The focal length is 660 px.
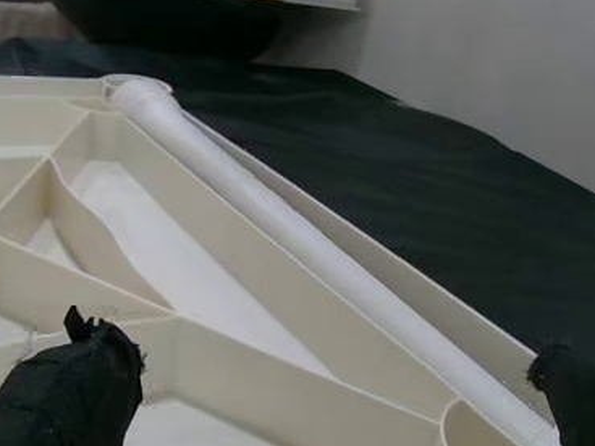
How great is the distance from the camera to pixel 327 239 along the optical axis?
1.036 ft

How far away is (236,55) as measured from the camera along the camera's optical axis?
0.874 meters

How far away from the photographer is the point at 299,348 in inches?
11.00

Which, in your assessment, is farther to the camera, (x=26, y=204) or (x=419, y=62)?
(x=419, y=62)

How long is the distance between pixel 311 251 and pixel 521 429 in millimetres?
125

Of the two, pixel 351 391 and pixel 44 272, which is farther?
pixel 44 272

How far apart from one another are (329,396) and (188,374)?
2.14 inches

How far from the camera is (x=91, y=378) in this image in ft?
0.278

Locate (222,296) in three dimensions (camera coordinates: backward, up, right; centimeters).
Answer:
(-30.9, -3.5, -3.5)

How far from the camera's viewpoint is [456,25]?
80.2 centimetres

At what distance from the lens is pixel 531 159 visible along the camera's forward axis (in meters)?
0.725

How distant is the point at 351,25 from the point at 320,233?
0.677 m

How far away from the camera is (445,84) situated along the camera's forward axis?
81.7cm

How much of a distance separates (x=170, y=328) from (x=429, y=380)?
96 mm

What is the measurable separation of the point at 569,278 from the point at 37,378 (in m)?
0.409

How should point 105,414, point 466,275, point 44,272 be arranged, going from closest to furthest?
point 105,414
point 44,272
point 466,275

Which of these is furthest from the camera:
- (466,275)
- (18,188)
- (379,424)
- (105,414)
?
(466,275)

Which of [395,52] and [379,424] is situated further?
[395,52]

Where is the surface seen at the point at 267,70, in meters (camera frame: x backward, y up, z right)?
(-0.874, 0.196, -0.038)

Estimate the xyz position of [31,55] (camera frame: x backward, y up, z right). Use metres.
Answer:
(-0.710, 0.175, -0.279)

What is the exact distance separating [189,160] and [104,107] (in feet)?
0.414

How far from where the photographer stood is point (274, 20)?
2.850ft

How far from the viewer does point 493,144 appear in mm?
754
